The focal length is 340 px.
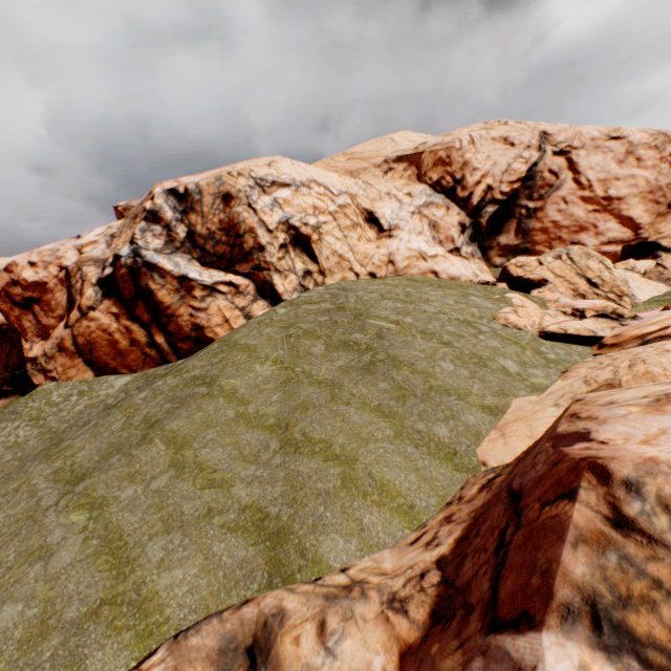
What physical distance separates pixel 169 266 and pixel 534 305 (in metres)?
26.0

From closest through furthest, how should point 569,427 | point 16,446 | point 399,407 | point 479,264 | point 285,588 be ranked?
1. point 569,427
2. point 285,588
3. point 399,407
4. point 16,446
5. point 479,264

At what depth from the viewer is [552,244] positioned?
118ft

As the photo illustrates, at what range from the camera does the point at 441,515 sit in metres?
8.61

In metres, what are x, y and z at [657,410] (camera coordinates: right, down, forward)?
(4.55, 1.06, 4.73)

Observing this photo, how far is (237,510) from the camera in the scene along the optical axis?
33.8 ft

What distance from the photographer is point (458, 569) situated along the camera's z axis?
18.4ft

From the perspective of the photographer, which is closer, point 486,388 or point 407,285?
point 486,388

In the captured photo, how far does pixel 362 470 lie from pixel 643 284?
29555 mm

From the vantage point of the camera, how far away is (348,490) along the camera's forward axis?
397 inches

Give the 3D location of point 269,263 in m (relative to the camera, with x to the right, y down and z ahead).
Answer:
(-4.97, -5.45, 25.45)

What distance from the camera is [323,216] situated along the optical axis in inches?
1105

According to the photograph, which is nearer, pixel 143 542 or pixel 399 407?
pixel 143 542

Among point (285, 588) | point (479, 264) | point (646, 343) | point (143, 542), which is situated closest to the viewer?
point (285, 588)

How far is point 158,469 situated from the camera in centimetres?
1250

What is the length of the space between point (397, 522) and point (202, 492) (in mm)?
6404

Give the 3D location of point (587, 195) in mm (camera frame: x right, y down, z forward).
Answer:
(26281, -14589, 34969)

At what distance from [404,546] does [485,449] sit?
5.37 meters

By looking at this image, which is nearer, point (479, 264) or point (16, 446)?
point (16, 446)

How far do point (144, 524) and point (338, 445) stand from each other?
650 centimetres

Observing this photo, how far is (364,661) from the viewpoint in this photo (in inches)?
204

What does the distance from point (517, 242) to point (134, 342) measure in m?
38.7

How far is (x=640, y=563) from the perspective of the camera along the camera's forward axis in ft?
10.0
